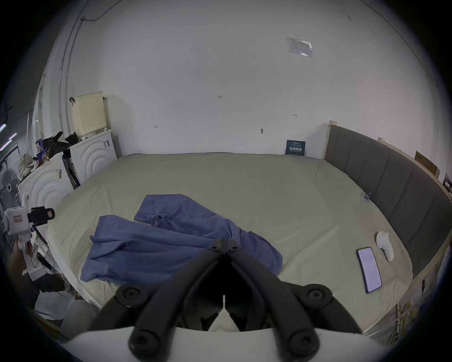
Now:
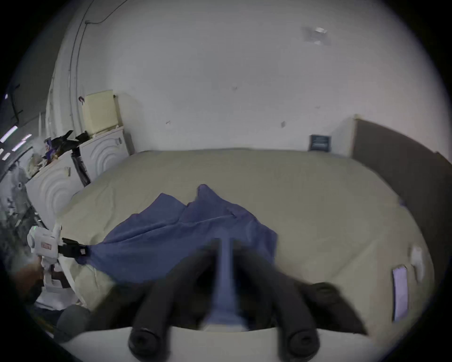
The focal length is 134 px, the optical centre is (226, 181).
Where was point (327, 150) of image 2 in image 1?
[302, 154]
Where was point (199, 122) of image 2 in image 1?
[185, 127]
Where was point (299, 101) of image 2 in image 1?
[277, 110]
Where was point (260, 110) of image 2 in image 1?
[241, 118]
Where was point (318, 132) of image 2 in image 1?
[294, 137]
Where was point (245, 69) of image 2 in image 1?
[230, 80]
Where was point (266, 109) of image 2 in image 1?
[247, 117]
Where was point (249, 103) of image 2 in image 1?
[231, 112]
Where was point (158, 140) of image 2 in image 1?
[145, 143]
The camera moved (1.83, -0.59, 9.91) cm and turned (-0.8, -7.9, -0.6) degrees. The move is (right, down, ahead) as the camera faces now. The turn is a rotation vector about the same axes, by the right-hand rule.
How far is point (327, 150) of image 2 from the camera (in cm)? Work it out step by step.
Match in image 1: (302, 154)
Lens distortion: too large to triangulate
Depth by eye ≈ 83.7 cm
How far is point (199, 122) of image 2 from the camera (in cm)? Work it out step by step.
Match in image 1: (185, 127)
Lens distortion: too large to triangulate
Depth by eye ≈ 102.0 cm
